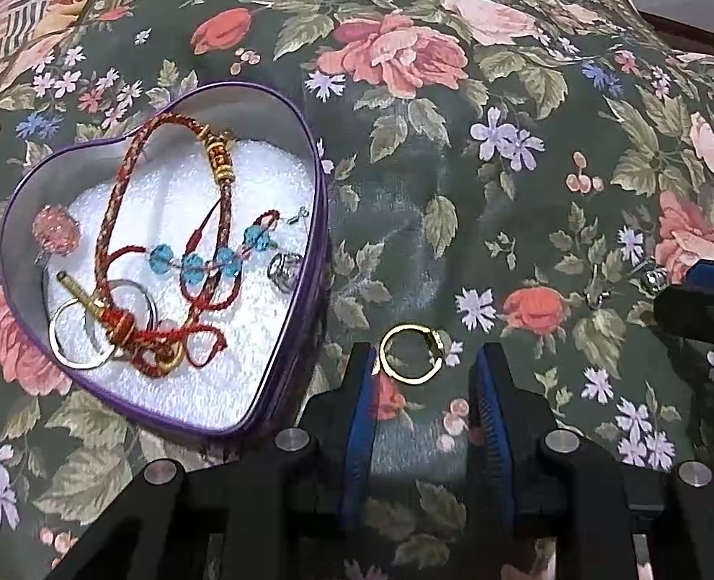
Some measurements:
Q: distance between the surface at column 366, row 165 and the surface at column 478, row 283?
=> approximately 55 millimetres
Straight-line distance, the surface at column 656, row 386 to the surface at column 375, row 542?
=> approximately 107 millimetres
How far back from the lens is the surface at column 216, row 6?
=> approximately 169 millimetres
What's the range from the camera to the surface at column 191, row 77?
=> approximately 160 millimetres
